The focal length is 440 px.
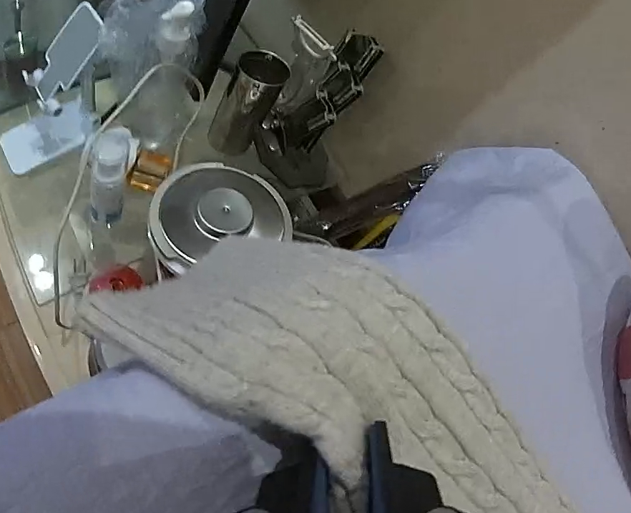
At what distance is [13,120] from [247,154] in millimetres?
331

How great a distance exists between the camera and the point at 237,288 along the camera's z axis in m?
0.14

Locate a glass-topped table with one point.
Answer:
[16,197]

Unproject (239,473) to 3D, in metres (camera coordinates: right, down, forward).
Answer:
(-0.023, 0.061, 0.114)

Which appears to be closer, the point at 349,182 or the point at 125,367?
the point at 125,367

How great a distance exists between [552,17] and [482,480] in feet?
1.31

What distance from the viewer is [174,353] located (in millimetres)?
117

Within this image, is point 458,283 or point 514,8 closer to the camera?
point 458,283

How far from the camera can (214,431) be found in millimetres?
118

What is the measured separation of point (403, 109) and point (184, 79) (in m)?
0.25

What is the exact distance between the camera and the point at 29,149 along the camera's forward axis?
0.46 m

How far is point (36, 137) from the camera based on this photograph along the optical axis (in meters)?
0.47

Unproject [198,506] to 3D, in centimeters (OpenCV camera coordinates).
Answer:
(-3.4, 6.7, 10.4)

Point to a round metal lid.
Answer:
(223, 212)

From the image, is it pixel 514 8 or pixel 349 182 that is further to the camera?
pixel 349 182

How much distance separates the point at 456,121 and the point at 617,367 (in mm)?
311

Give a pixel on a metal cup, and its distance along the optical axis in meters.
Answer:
(248,100), 0.479 meters

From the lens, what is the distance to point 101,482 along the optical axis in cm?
9.9

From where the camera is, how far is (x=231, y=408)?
11.7cm

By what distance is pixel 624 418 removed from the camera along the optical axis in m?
0.22
